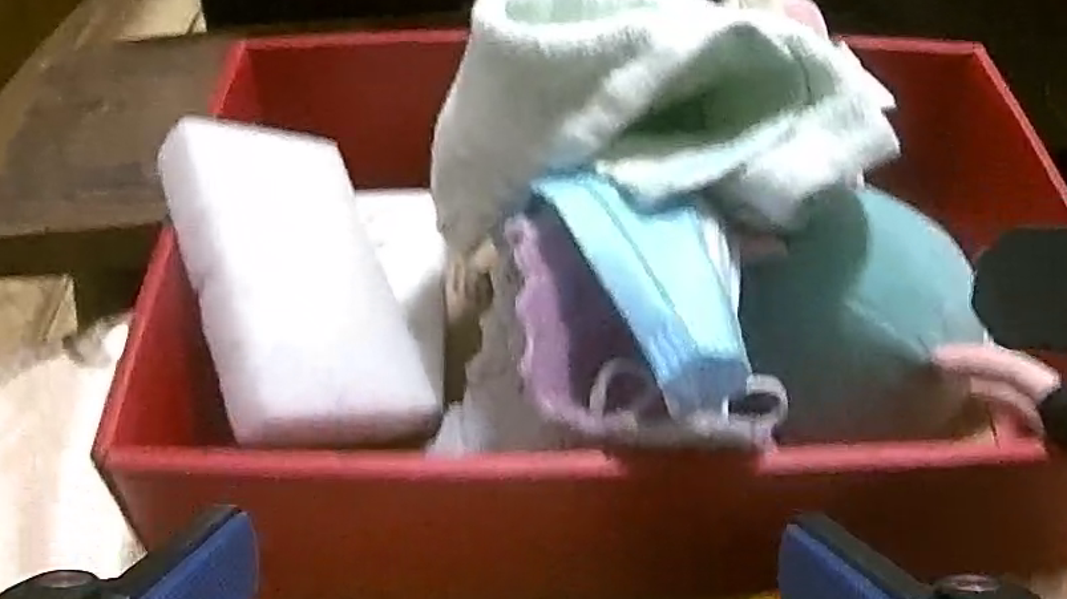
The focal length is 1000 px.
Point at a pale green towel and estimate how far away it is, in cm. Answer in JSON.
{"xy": [655, 84], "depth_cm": 24.6}
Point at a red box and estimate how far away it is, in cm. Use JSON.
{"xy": [352, 527], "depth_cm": 23.8}
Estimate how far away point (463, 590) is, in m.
0.26
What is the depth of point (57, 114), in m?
0.44
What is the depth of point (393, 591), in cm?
26.3
